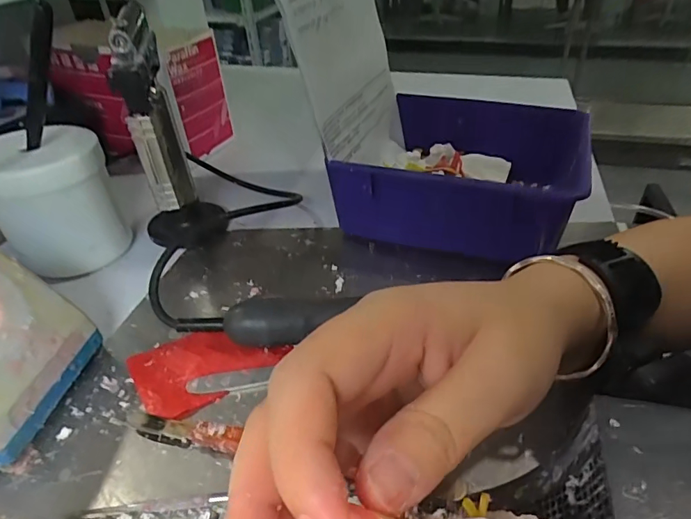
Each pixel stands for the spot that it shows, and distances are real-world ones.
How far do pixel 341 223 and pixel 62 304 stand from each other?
0.189 m

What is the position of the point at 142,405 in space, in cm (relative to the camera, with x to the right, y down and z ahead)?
(-10.6, 7.7, 25.1)

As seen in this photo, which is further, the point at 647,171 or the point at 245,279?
the point at 647,171

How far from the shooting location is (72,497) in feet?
0.696

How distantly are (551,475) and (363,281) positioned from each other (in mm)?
185

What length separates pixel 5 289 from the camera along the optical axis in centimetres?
24.5

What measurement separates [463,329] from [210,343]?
18.4 cm

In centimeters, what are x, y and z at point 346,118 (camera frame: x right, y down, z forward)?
(0.2, -10.5, 36.9)

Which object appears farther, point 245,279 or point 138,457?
point 245,279

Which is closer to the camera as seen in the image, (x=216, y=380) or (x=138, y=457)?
(x=138, y=457)

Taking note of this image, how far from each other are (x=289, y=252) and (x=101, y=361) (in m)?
0.142

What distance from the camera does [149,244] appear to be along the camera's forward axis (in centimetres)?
37.6

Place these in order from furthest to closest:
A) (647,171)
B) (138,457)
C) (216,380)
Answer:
(647,171)
(216,380)
(138,457)

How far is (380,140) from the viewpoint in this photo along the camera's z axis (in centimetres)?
42.1

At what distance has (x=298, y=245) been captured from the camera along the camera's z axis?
0.367 metres

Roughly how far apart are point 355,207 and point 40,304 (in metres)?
0.200

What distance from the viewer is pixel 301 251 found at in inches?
14.22

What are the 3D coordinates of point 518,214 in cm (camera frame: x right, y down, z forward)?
(11.0, -2.8, 29.5)

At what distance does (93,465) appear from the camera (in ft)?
0.738

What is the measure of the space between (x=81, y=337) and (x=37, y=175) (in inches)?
4.48

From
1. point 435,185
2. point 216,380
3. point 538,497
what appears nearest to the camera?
point 538,497

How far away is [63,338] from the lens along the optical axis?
0.847 ft

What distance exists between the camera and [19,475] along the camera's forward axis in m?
0.225
